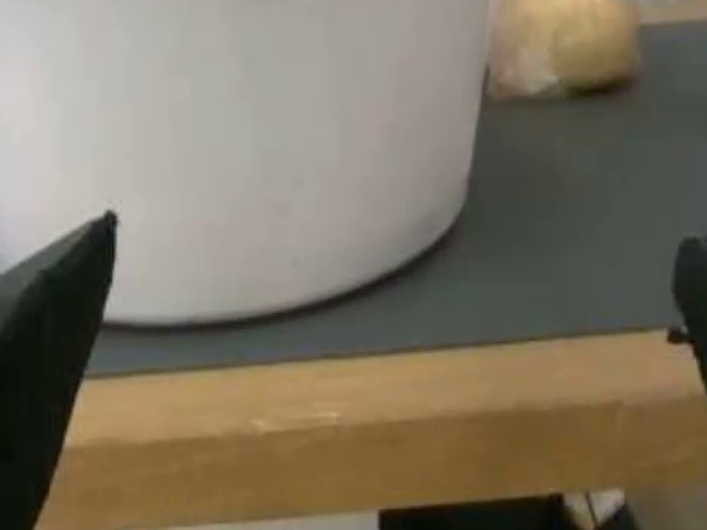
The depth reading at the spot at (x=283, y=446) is 8 in.
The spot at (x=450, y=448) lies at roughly 8 in from the camera.
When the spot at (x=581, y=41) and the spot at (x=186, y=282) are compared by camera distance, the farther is the spot at (x=581, y=41).
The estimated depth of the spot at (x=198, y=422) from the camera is 8 in.
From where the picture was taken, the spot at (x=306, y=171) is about 8 in away.
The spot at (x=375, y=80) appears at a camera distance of 8 in.
